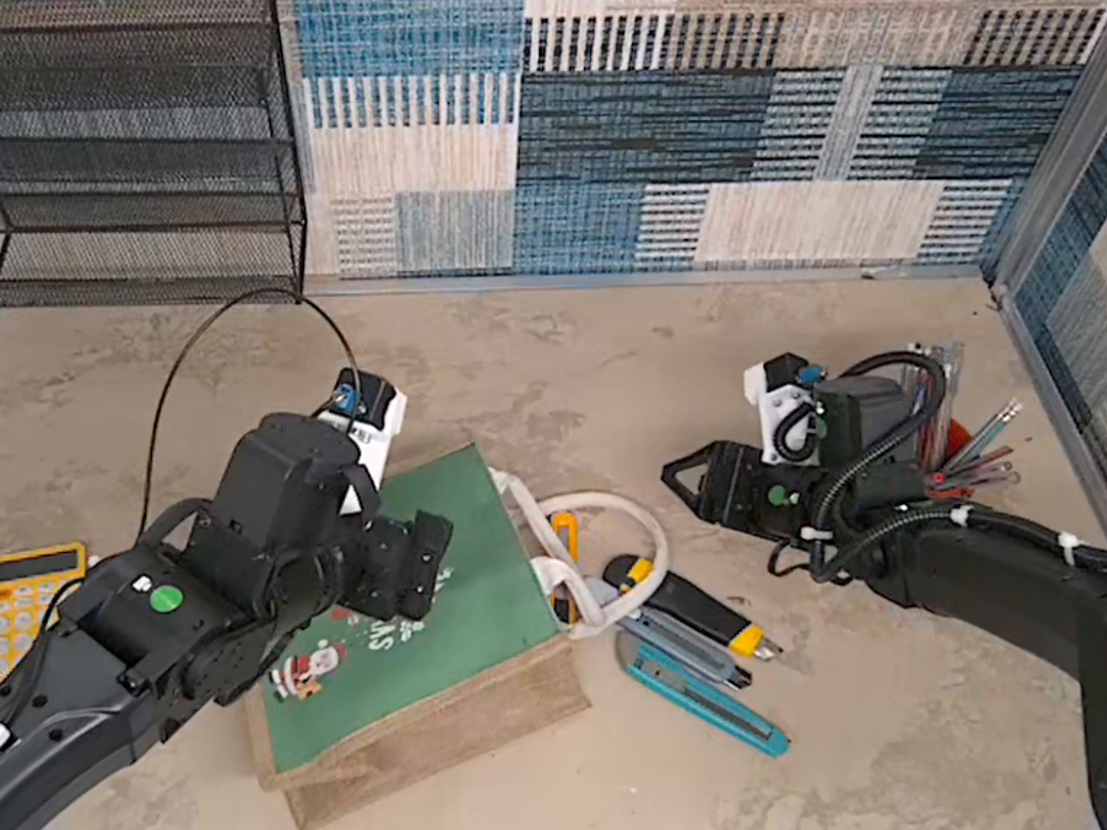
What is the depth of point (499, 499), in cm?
92.2
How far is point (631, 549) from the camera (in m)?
1.008
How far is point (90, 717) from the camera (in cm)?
48.7
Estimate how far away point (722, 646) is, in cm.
95.0
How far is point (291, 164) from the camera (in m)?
1.113
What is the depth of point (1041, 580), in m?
0.579
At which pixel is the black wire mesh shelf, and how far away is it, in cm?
(70, 138), 111.4 cm
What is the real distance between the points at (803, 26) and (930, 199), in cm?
28.9
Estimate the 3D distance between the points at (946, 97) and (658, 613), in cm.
60.3
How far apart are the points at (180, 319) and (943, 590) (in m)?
0.831
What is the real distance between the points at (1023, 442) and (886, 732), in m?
0.265
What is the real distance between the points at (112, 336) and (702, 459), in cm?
65.3
